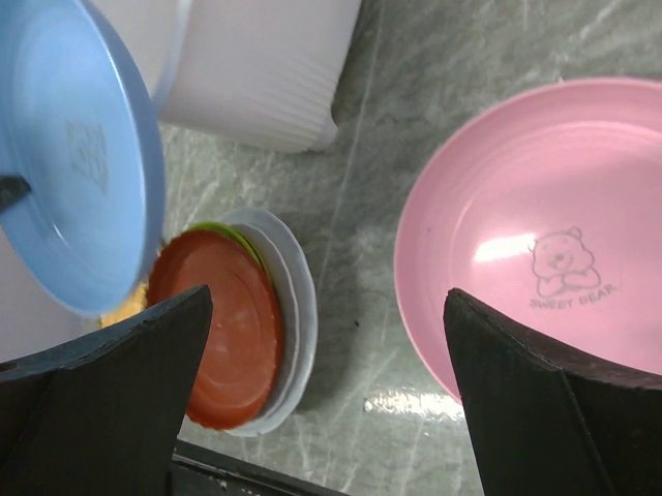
Question: How far sideways must you move the gripper to be aligned with the pink plate at (532, 214) (centimeters)?
Answer: Right 12.5 centimeters

Question: I need the approach-axis distance from the fingertips to the pink plate at (532, 214). Measure in centimeters.
Answer: 9.7 centimeters

Question: How far must the end effector move forward until its tips are level with the blue plate at (79, 129) (centimeters)?
Answer: 13.1 centimeters

Question: Is the blue plate at (79, 129) right of the gripper or left of it?
Answer: Left

